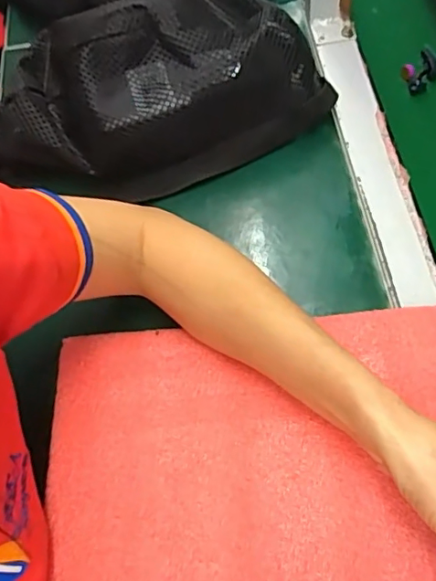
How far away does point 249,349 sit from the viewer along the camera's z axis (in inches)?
12.14

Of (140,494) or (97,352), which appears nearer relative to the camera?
(140,494)

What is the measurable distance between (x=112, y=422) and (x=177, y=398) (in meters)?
0.044

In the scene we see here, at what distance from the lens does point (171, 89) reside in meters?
0.428

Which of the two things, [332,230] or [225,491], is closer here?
[225,491]

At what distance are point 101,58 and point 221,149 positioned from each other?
0.106 meters

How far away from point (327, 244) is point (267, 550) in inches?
8.91

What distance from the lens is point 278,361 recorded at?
29.0 centimetres

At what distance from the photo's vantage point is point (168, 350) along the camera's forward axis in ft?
1.156

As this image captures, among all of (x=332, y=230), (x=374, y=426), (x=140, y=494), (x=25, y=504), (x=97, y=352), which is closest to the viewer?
(x=374, y=426)

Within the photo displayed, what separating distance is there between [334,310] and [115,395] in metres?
0.161

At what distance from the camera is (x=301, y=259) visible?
387mm

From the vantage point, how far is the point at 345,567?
0.259 meters

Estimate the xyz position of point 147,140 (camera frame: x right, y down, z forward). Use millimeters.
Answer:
(-53, -117, 443)

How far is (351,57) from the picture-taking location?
1.676 feet

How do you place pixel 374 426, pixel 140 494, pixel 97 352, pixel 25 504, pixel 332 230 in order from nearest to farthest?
pixel 374 426 → pixel 25 504 → pixel 140 494 → pixel 97 352 → pixel 332 230

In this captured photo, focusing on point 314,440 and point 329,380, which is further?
point 314,440

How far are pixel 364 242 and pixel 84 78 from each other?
9.42 inches

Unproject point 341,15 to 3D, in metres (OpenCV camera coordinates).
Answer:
(0.123, -0.260, 0.523)

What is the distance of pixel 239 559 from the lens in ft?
0.889

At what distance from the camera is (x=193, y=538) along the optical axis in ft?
0.923

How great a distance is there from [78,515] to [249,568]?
10.7 cm

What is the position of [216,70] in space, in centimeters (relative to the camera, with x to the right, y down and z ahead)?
(0.2, -16.5, 42.4)
